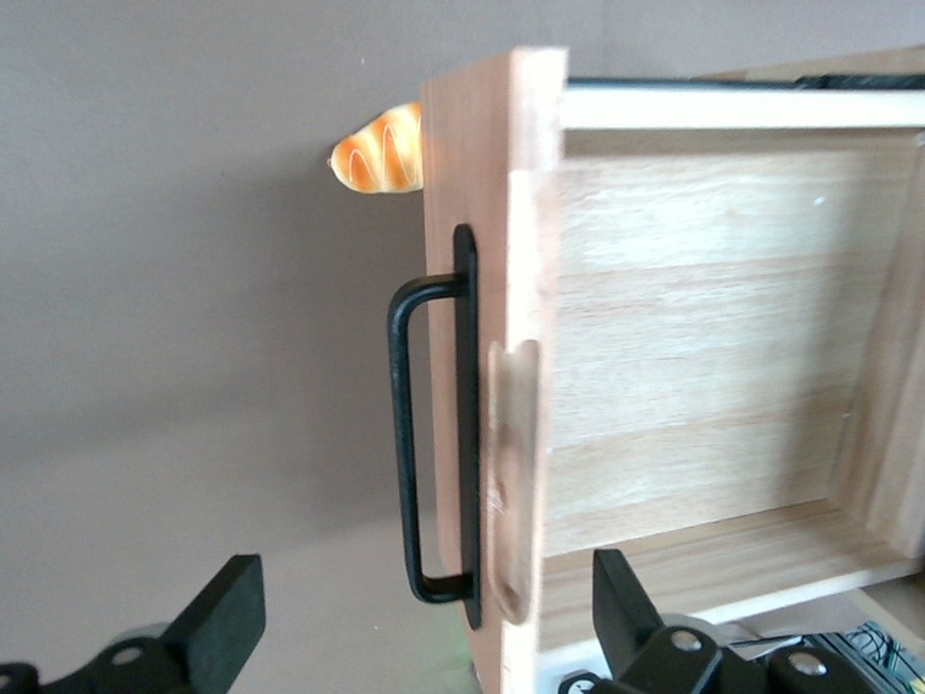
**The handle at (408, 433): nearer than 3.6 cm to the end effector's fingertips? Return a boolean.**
false

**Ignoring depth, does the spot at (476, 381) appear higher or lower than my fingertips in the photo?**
higher

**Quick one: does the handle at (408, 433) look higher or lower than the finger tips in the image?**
higher

